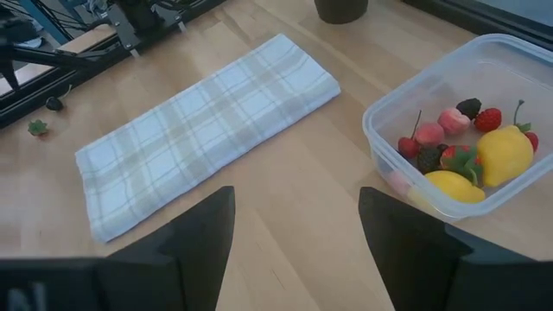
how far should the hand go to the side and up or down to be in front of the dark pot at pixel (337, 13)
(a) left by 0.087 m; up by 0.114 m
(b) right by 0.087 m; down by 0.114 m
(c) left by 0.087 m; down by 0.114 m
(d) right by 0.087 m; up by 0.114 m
d
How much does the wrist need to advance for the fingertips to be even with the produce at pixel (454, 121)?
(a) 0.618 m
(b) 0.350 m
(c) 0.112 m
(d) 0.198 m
d
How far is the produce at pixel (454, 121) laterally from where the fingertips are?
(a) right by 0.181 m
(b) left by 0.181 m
a
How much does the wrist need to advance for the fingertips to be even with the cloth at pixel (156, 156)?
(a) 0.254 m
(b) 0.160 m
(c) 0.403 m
a
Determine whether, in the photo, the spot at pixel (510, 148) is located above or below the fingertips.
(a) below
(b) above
b
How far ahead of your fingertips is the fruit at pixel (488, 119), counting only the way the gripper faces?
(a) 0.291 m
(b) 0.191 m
b
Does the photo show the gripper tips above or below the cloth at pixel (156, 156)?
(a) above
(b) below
b
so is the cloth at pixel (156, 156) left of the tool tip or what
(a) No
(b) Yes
b
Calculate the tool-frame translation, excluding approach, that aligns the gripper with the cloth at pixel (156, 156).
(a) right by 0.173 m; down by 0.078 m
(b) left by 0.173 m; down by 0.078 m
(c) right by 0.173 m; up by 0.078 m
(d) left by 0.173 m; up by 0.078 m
b
